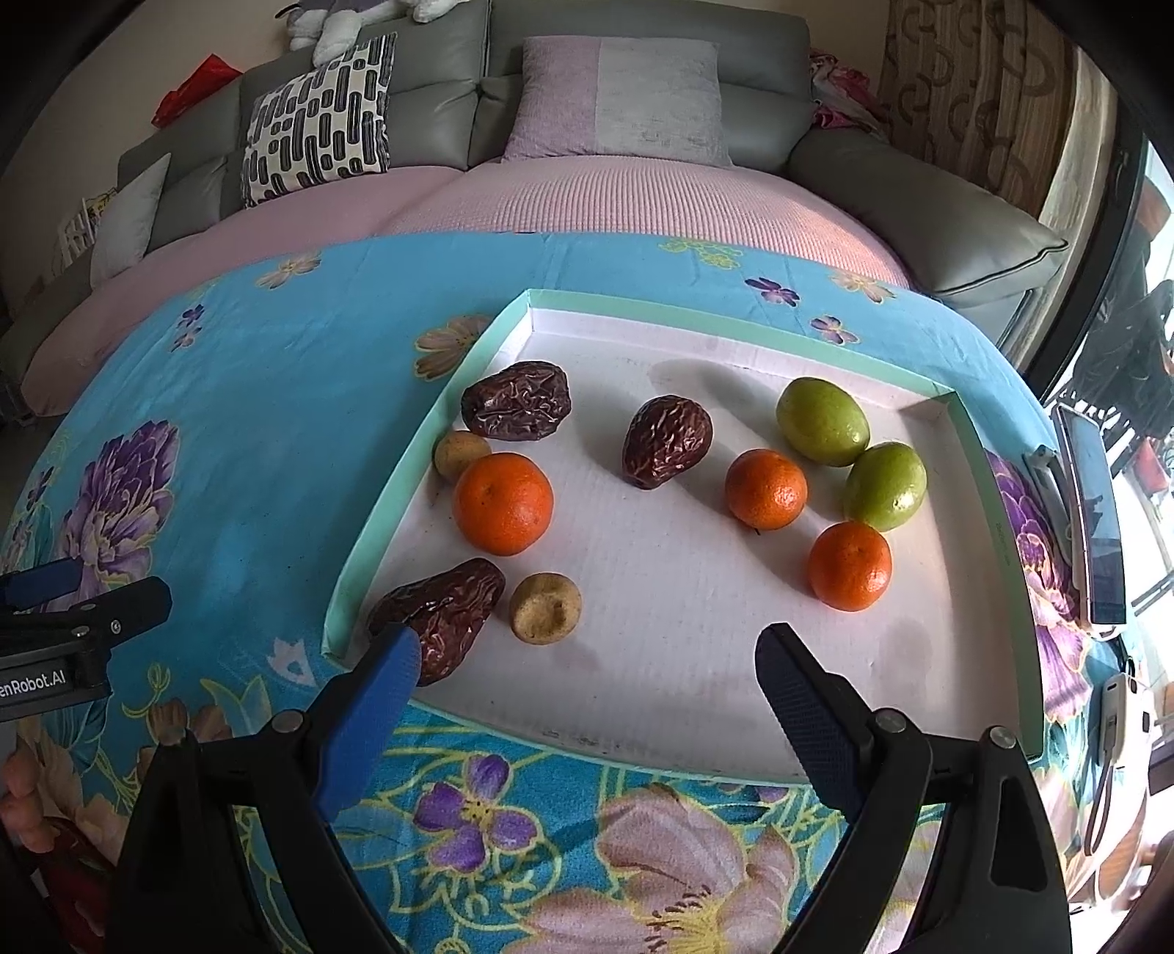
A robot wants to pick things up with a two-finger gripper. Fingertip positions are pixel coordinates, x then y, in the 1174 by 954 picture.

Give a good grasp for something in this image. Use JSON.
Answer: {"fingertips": [[484, 628], [609, 606]]}

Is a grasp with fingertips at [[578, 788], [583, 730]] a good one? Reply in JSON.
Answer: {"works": true}

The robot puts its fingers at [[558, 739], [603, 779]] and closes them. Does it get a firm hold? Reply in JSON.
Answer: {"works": false, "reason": "too_narrow"}

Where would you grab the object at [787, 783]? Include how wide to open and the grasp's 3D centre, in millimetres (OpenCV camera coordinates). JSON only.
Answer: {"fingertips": [[606, 801], [622, 732]], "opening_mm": 25, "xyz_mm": [10, 85, 127]}

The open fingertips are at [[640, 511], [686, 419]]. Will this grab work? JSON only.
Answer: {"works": true}

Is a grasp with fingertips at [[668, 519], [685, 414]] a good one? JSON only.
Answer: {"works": true}

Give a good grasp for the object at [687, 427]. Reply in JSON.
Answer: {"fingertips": [[618, 434], [716, 462]]}

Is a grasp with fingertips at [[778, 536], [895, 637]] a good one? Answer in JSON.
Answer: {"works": false, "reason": "blocked"}

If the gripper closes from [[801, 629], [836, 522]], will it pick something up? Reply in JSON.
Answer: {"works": true}

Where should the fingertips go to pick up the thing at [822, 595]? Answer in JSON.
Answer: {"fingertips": [[767, 583], [896, 580]]}

